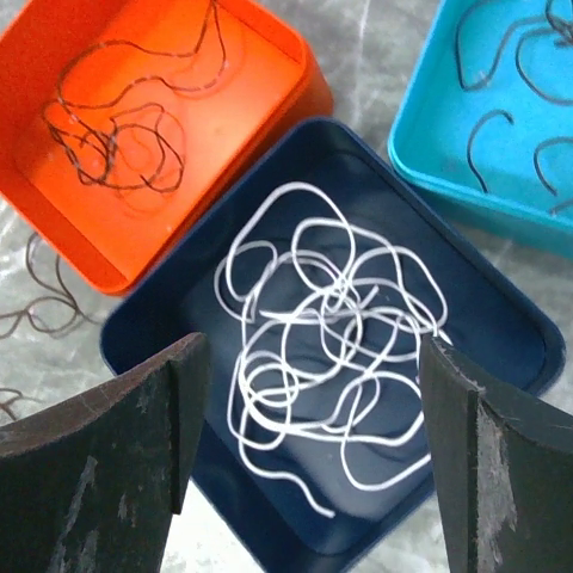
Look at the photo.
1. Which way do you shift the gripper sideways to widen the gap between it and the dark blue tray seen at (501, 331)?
Left
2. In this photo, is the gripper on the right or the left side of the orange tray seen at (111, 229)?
Right
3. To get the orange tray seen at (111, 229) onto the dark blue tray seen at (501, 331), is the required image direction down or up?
Down
